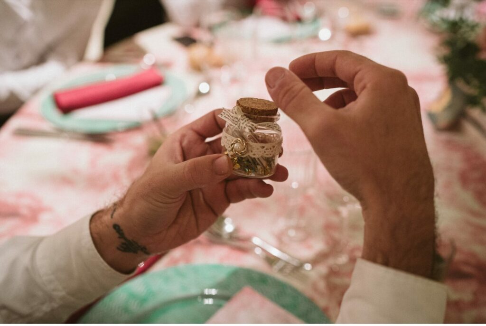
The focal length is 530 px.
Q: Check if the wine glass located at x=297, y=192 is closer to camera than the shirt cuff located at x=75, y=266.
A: No.
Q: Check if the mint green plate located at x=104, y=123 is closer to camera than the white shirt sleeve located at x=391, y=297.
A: No.
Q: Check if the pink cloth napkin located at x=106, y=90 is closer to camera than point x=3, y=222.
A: No.
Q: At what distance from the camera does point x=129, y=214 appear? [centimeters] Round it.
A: The distance from the camera to point x=129, y=214 is 69 centimeters.
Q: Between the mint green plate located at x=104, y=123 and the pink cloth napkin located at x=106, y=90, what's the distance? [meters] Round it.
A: The Euclidean distance from the mint green plate located at x=104, y=123 to the pink cloth napkin located at x=106, y=90 measures 0.08 meters.
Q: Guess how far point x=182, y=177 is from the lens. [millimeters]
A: Along the camera's viewing axis, point x=182, y=177 is 619 millimeters out.
